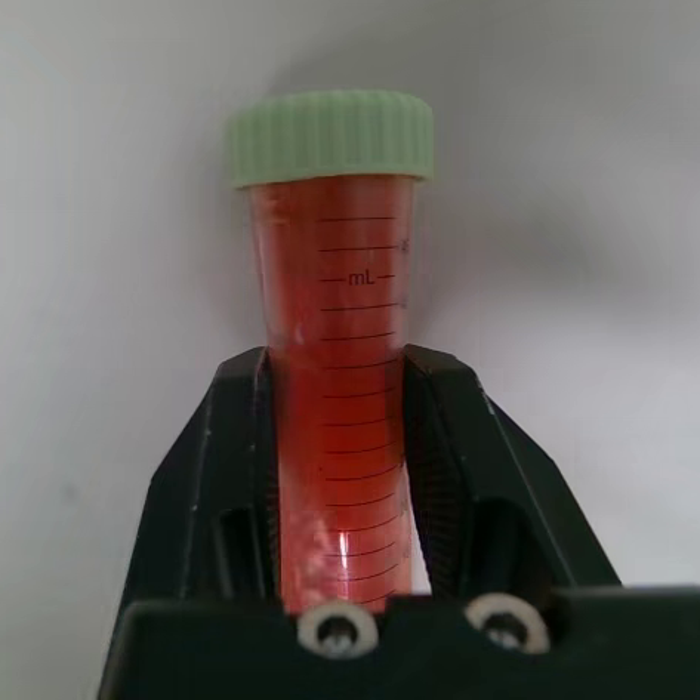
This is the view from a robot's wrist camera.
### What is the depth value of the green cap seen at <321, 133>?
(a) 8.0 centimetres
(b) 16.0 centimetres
a

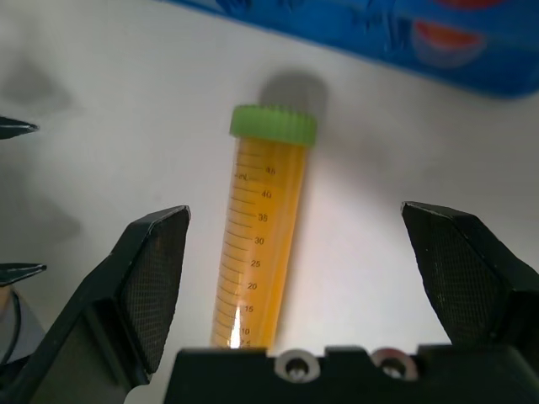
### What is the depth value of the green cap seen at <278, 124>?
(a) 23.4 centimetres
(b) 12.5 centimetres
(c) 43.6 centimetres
b

